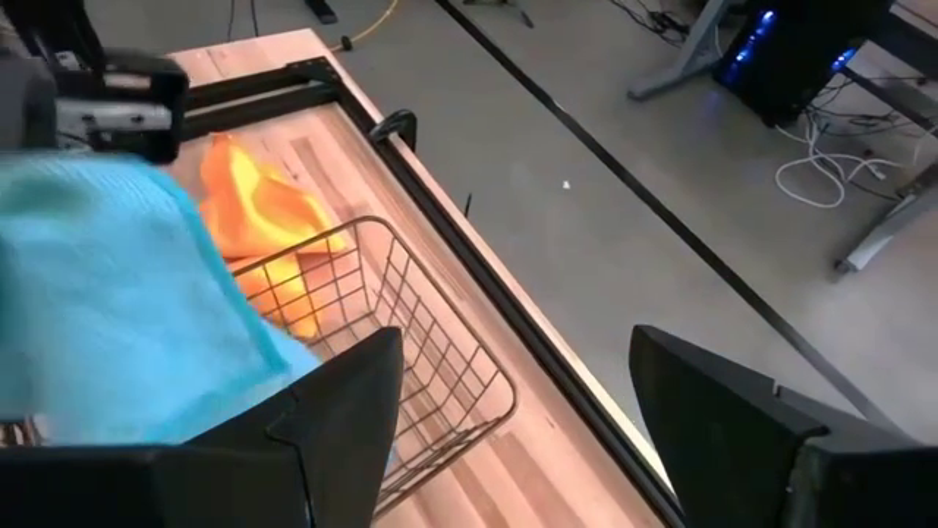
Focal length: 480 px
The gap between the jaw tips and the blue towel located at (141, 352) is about 11.1 cm.
